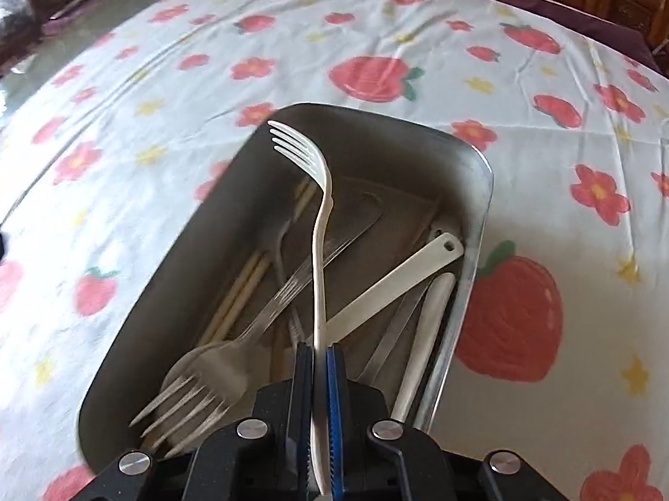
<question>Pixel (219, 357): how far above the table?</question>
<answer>approx. 0.021 metres</answer>
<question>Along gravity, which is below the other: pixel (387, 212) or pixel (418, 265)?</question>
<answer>pixel (387, 212)</answer>
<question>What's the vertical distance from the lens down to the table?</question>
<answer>approx. 0.177 metres</answer>
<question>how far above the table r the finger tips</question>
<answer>approx. 0.047 metres</answer>
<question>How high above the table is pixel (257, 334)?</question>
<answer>approx. 0.016 metres</answer>
